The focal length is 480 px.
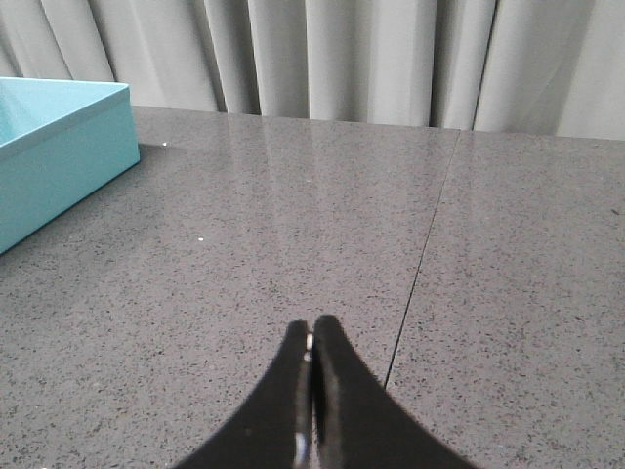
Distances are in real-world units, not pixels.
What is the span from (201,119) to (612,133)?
58.6 cm

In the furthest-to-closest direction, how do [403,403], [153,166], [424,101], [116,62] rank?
[116,62] > [424,101] > [153,166] > [403,403]

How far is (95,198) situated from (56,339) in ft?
0.762

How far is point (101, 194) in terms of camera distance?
577 mm

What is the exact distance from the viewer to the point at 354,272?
0.424 metres

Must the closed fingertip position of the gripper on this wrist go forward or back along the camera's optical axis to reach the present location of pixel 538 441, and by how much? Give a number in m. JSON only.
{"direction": "forward", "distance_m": 0.165}

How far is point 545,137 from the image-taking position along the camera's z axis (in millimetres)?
635

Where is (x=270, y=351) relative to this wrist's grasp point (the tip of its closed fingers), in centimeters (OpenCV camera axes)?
(-3.1, 6.2, 23.6)

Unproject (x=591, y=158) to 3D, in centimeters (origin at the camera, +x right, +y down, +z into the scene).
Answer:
(33.5, -7.6, 57.6)

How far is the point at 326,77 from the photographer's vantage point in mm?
715

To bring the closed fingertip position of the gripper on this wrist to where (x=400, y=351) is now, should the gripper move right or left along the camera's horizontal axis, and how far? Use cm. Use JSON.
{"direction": "right", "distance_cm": 6.2}

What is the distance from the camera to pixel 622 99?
1.977ft

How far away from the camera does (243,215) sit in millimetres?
516

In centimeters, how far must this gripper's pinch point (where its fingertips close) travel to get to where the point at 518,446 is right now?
22.4

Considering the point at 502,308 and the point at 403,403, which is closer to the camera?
the point at 403,403

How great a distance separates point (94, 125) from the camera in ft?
1.828

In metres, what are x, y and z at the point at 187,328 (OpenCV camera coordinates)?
(-0.096, 0.082, 0.377)

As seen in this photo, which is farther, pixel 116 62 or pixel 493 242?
pixel 116 62

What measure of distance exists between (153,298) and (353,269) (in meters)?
0.173

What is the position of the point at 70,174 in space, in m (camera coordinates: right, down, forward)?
(-0.265, -0.054, 0.538)

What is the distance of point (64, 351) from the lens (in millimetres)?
366

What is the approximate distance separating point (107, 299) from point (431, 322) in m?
0.269

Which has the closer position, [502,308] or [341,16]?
[502,308]

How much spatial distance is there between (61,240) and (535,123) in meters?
0.607

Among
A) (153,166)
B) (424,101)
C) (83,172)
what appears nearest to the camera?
(83,172)

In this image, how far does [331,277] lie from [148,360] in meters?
0.160

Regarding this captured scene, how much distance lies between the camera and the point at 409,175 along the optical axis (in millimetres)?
570
